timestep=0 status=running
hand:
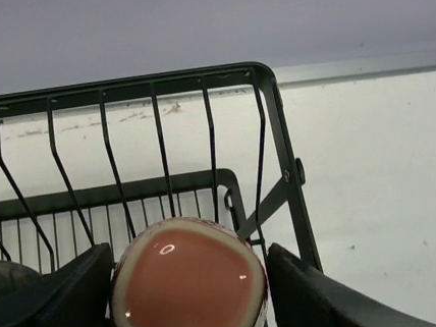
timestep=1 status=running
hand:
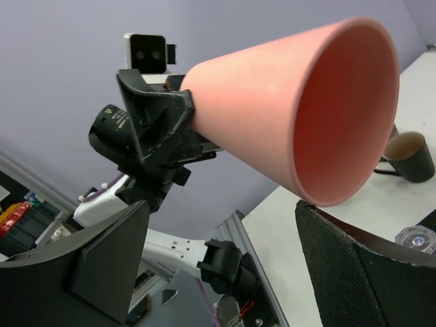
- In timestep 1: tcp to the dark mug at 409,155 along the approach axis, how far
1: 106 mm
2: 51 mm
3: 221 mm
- 3: 221 mm
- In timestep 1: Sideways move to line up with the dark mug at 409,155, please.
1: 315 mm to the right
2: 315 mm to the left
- 1: 315 mm to the right
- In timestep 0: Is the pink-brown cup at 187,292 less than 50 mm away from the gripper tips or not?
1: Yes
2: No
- 1: Yes
